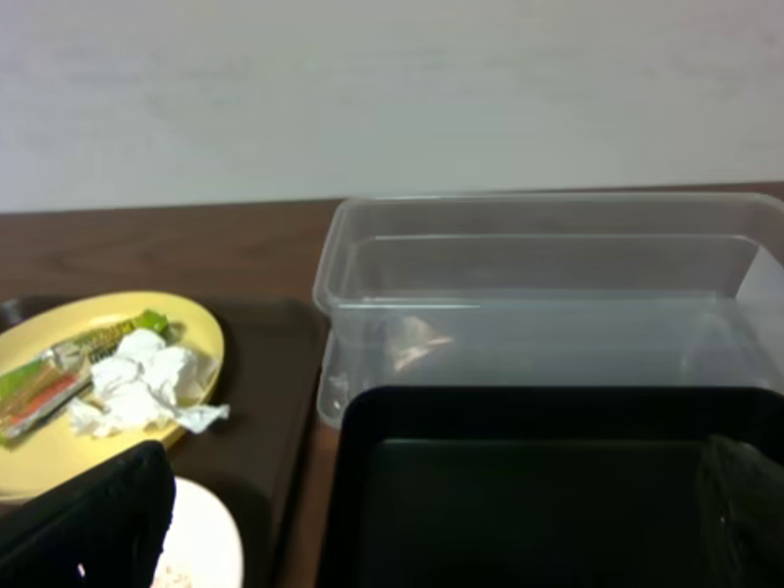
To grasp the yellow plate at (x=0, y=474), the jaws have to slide left.
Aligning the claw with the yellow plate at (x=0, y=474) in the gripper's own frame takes 25.6 centimeters to the left and 16.0 centimeters down.
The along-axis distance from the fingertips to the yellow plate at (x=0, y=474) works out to 16.8 centimeters.
